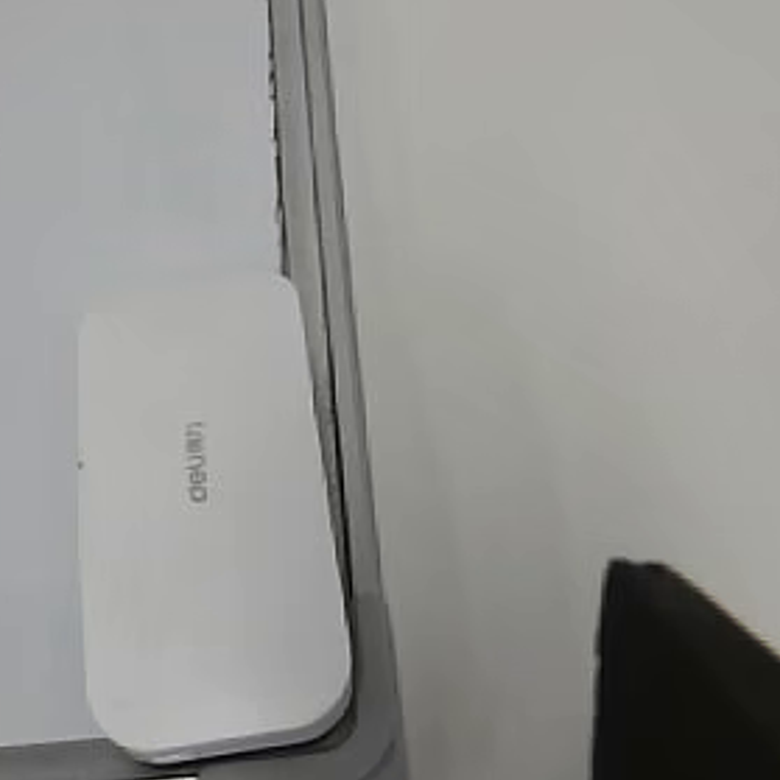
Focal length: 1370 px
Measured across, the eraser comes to 63 millimeters.
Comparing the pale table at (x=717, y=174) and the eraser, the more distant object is the pale table.
